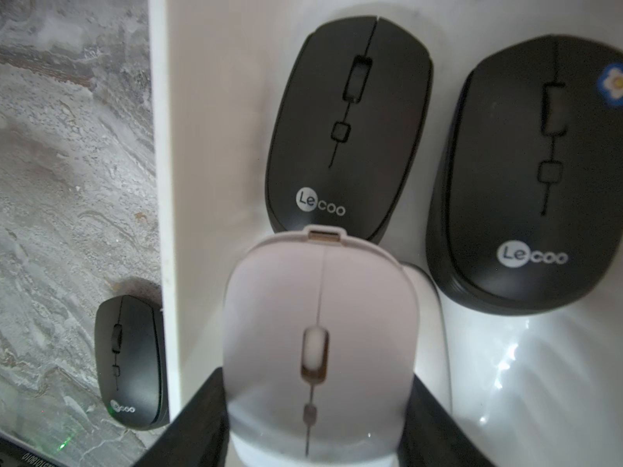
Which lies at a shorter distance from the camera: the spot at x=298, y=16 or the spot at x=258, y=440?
the spot at x=258, y=440
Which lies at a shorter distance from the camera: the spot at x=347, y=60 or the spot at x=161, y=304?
the spot at x=347, y=60
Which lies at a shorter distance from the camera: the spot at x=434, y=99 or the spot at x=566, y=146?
the spot at x=566, y=146
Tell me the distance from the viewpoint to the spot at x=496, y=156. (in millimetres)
about 89 mm
